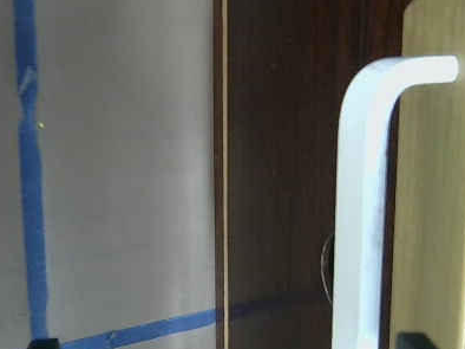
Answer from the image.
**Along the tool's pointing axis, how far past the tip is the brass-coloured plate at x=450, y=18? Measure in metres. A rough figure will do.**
It's 0.02 metres.

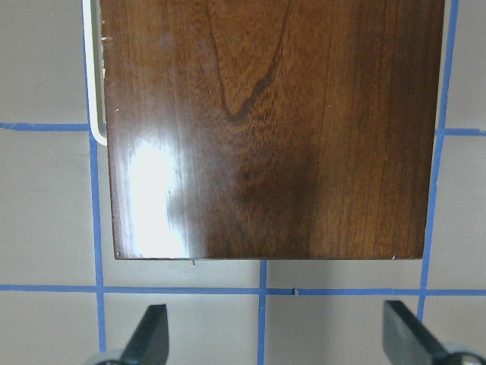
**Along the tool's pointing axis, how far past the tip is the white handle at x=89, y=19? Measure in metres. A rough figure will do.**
It's 0.18 metres.

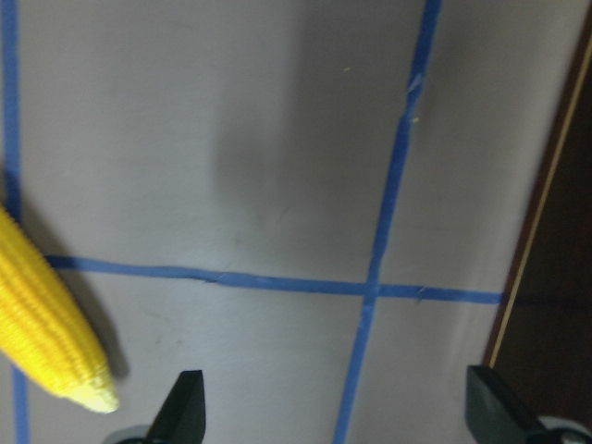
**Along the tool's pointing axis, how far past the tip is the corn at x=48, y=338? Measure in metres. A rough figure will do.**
It's 0.09 metres.

